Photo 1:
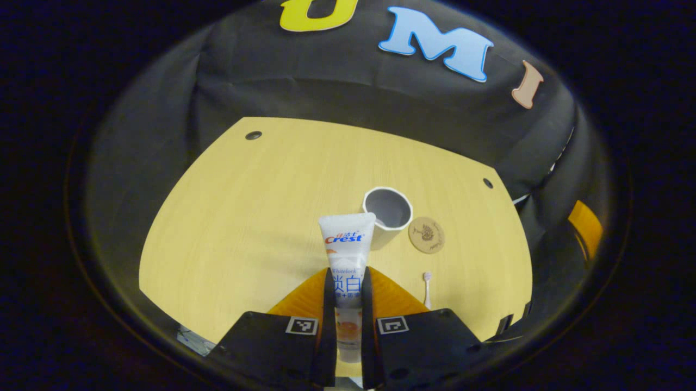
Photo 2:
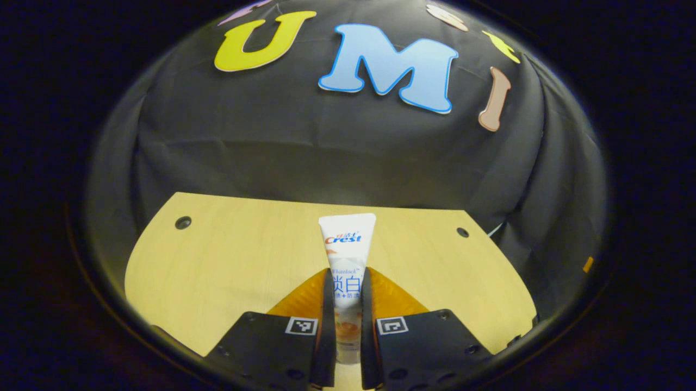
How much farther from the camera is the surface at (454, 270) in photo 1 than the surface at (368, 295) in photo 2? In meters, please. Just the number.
0.209
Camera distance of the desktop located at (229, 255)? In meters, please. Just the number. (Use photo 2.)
0.292
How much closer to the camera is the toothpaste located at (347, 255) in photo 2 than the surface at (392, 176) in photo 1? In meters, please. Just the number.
0.353
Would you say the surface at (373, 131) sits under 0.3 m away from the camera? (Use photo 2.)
no
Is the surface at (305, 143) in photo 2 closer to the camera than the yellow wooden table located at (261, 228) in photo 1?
no
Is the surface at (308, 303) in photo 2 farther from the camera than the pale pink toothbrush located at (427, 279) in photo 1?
no
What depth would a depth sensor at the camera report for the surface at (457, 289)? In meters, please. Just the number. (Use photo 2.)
0.310
